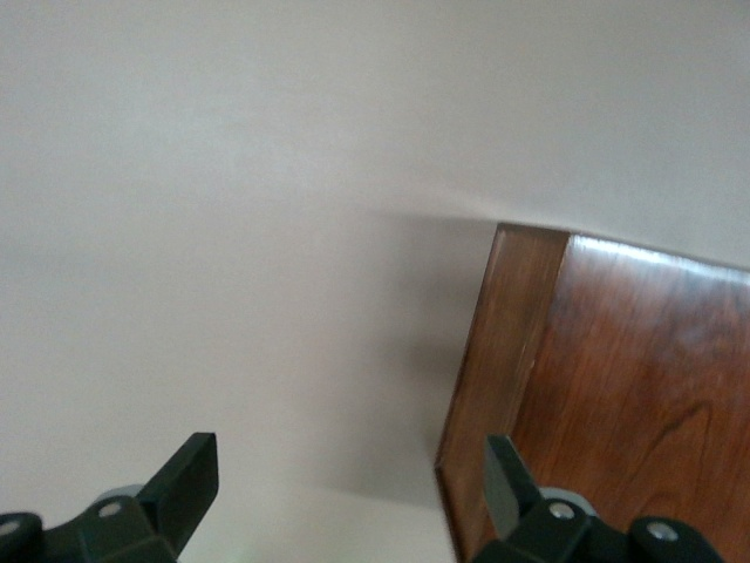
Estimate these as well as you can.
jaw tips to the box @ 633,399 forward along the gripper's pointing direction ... 21.7cm
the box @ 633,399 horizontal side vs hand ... right
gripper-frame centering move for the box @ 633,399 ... right 22.7cm / down 5.3cm
